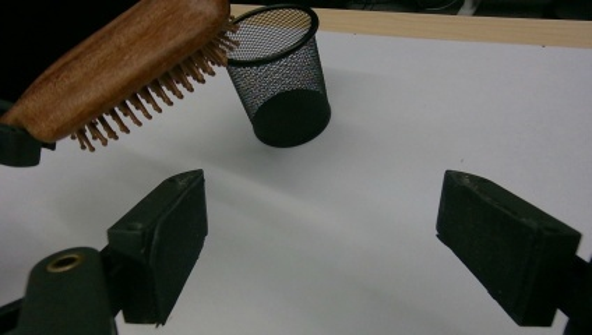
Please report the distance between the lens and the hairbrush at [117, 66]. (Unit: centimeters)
It's roughly 14.8 centimeters from the lens.
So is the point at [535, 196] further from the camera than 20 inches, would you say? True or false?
false
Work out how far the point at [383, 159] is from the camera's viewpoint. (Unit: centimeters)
26.2 centimeters, roughly.
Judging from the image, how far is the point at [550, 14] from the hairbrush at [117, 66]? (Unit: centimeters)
Around 90.1 centimeters.
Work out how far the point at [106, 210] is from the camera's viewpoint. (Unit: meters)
That's 0.300 meters.
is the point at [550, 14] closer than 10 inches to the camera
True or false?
false
